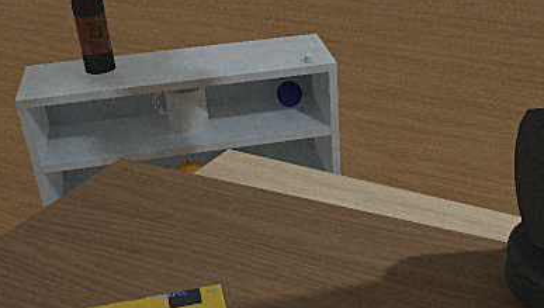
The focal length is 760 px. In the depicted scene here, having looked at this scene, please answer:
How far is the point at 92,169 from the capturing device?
5.768 feet

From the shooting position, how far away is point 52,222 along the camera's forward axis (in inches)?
28.91

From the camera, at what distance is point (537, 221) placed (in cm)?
54.0

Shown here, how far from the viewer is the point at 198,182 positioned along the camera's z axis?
0.786 meters
